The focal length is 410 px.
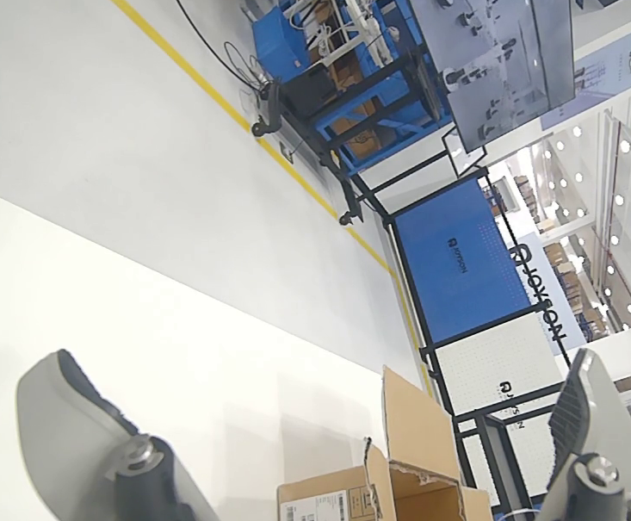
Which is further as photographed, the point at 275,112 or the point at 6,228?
the point at 275,112

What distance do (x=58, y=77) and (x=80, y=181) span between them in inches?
15.37

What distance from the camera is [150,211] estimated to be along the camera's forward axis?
5.186ft

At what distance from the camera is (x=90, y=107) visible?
158.5 centimetres

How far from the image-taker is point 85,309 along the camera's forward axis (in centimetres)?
42.7

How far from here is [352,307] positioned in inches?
106.87

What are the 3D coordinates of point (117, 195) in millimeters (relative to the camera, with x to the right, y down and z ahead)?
(-641, -207, 1489)

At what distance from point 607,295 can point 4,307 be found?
6758 millimetres

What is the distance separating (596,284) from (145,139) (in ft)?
19.584

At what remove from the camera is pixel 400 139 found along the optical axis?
360.2 cm

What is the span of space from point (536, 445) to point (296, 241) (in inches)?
94.61

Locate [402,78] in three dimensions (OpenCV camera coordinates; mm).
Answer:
(594, -1227, 2972)

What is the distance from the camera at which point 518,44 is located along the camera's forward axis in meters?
2.551

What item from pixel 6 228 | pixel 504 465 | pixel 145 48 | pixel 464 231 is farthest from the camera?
pixel 464 231

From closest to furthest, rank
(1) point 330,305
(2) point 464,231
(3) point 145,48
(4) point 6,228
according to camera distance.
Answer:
(4) point 6,228 → (3) point 145,48 → (1) point 330,305 → (2) point 464,231

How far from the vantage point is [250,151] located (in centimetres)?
247.0

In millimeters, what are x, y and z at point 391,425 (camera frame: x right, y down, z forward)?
(90, 199, 473)

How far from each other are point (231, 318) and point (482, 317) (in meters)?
3.268

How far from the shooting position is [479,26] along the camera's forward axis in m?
2.464

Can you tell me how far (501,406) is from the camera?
1075 mm

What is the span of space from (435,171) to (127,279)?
3886 mm

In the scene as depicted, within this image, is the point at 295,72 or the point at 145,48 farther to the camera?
the point at 295,72

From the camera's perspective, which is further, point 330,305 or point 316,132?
point 316,132
